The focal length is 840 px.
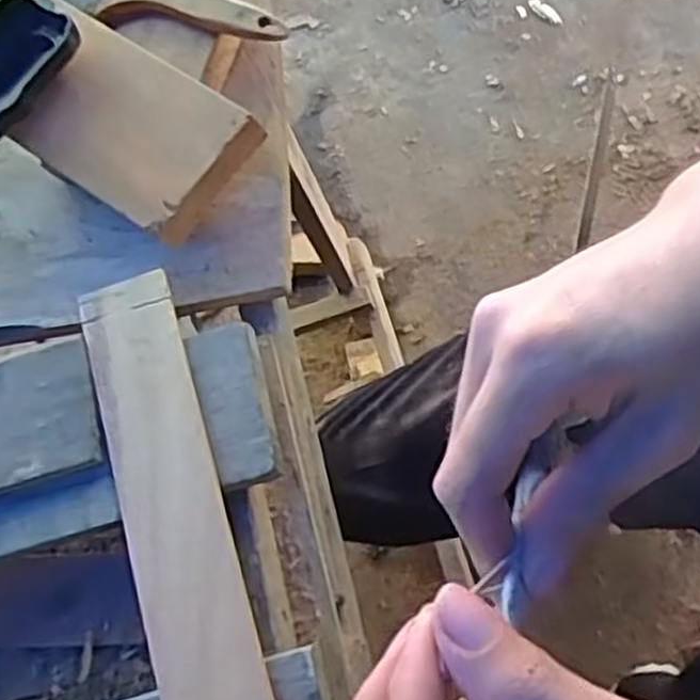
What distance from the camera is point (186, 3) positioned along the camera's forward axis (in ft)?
1.643

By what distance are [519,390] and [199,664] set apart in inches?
8.87

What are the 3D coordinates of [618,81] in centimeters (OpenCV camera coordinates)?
(39.4, -39.5, 117.7)

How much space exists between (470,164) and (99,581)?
86.7 centimetres

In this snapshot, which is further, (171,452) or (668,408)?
(171,452)

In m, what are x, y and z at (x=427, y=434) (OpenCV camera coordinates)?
(0.054, 0.057, 0.579)

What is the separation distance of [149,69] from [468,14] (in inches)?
35.78

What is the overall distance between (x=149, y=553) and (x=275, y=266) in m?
0.172

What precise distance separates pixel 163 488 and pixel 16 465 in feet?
0.250

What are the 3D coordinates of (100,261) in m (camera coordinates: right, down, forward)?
(-0.146, -0.053, 0.510)

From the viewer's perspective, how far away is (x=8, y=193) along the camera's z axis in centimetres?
52.9

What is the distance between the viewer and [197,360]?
17.18 inches

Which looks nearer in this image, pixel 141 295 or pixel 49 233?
pixel 141 295

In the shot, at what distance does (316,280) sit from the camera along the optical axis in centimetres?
106.0

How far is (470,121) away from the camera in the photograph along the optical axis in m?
1.205

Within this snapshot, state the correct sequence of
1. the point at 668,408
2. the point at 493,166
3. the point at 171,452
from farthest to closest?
1. the point at 493,166
2. the point at 171,452
3. the point at 668,408

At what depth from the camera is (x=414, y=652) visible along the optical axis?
21.9cm

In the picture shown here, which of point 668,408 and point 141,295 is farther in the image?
point 141,295

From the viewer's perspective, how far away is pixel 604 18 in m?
1.212

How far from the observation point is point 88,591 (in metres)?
0.468

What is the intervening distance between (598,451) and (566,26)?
1.128 meters

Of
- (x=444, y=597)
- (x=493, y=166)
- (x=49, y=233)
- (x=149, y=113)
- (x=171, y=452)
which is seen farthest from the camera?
(x=493, y=166)

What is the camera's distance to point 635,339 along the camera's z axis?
0.239 m
